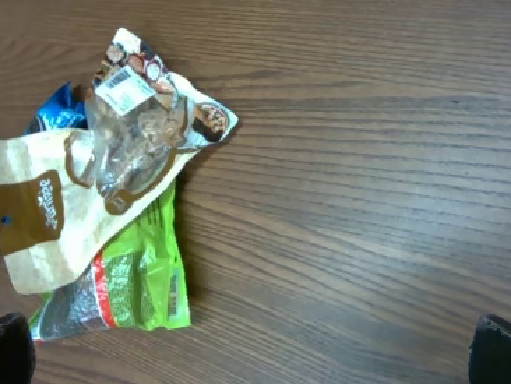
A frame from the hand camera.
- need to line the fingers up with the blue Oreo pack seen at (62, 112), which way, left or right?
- left
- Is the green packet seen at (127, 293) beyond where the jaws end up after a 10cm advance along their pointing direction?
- yes
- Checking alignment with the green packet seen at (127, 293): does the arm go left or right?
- left
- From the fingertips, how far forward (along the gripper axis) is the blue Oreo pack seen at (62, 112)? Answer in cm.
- 34.7cm
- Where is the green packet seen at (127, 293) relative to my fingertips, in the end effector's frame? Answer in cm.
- left 10.1cm; down 17.5cm; forward 22.5cm
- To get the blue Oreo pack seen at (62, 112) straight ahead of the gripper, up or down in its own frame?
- down
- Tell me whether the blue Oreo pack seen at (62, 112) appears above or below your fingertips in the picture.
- above
